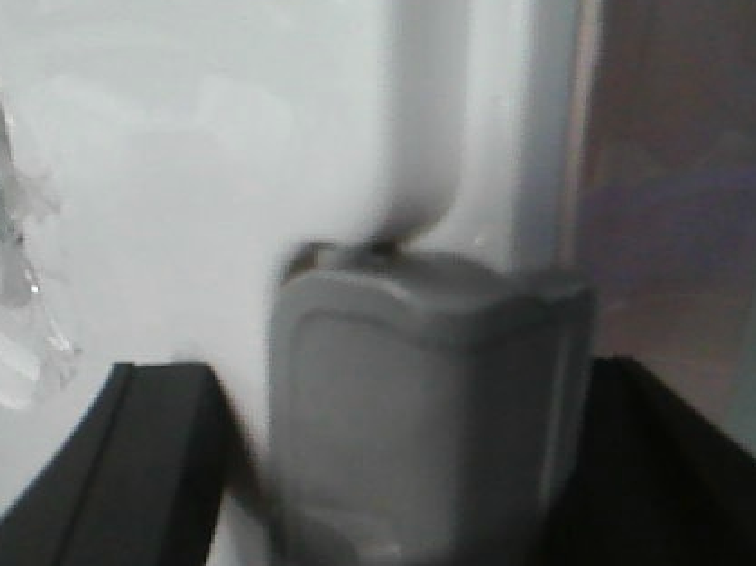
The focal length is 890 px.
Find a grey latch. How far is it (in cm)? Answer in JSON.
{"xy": [428, 374], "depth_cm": 7.9}
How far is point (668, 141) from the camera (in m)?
0.095
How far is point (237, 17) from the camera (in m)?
0.093
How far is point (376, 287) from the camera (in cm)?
8.2
